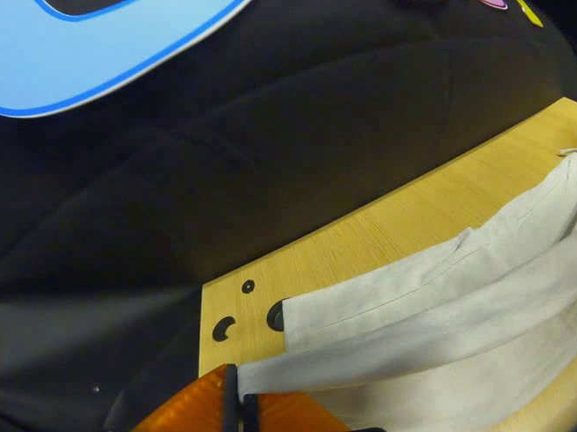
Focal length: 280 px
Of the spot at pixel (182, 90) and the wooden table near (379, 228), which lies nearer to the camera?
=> The spot at pixel (182, 90) is the nearer one.
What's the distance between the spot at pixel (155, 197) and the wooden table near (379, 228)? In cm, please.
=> The distance is about 31.3 centimetres.
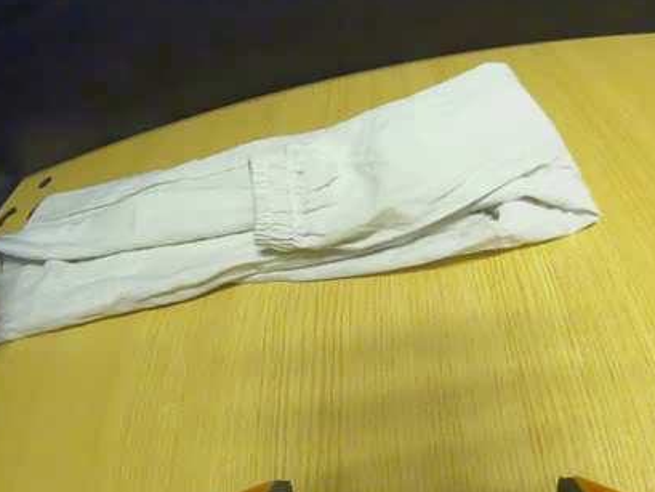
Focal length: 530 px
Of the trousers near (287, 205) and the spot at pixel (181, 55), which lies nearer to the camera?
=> The trousers near (287, 205) is the nearer one.
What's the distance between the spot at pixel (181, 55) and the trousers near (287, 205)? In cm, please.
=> The distance is about 32.8 centimetres.
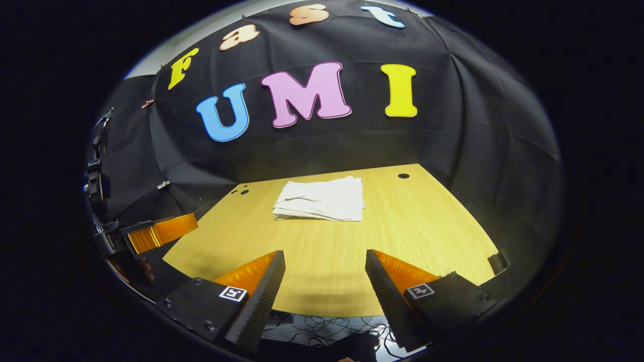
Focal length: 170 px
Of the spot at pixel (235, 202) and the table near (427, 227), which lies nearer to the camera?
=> The table near (427, 227) is the nearer one.
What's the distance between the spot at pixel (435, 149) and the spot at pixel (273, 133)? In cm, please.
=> The distance is about 84.6 centimetres.
